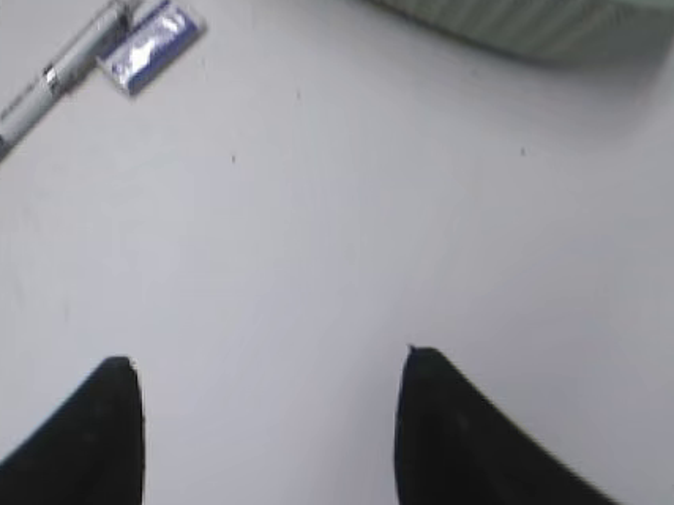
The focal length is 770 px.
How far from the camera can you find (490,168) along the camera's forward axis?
0.350 m

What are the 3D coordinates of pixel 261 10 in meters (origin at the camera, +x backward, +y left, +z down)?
(-0.349, 0.034, -0.109)

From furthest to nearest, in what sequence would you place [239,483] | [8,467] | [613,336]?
[613,336] > [239,483] > [8,467]

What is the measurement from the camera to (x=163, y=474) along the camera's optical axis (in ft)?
1.036

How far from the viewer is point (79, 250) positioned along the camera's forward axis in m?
0.324

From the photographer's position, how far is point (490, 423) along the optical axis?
9.7 centimetres

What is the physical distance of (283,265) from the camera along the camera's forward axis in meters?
0.333

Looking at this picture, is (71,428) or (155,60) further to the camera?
(155,60)

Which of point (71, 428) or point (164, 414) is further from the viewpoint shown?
point (164, 414)

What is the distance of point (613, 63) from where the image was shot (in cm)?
36.4

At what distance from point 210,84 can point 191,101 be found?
0.038 ft

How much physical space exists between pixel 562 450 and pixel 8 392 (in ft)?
0.764

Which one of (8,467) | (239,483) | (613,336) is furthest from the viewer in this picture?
(613,336)

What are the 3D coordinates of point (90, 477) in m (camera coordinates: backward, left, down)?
(-0.087, 0.028, 0.026)

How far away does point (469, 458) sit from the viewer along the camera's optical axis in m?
0.089

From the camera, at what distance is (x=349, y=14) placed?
13.91 inches

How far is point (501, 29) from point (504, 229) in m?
0.085

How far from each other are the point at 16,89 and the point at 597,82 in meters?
0.259

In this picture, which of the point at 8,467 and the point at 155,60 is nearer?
the point at 8,467

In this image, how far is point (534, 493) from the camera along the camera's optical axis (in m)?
0.082

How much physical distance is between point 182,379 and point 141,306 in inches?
1.39

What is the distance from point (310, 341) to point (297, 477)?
0.056 m

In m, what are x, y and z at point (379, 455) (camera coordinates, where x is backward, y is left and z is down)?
(-0.327, -0.018, 0.085)
